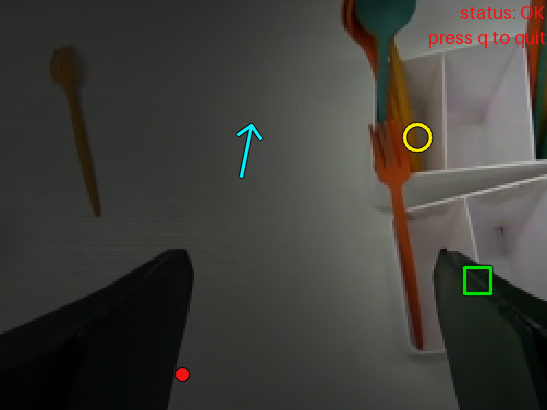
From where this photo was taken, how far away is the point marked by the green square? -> 111 mm.
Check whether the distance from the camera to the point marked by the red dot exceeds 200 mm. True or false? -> True.
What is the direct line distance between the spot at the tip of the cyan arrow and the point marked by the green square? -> 369 mm.
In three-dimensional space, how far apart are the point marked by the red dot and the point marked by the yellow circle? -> 266 mm.
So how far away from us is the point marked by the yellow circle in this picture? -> 438 mm.
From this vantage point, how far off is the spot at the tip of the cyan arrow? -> 465 mm.
